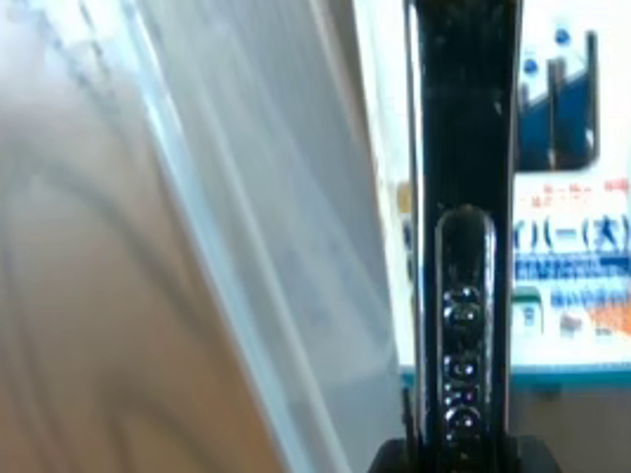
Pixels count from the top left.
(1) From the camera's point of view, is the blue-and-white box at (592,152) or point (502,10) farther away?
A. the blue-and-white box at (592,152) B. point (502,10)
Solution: A
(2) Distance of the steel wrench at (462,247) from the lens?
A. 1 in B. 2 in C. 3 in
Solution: C
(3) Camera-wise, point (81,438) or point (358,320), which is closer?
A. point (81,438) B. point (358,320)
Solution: B
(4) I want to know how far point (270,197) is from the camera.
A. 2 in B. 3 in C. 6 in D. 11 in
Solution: D
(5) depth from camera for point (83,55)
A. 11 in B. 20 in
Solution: A
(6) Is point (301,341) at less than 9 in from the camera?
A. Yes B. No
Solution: B
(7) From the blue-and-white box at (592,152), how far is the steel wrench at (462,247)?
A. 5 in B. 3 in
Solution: A
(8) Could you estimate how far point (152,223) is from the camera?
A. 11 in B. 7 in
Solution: A
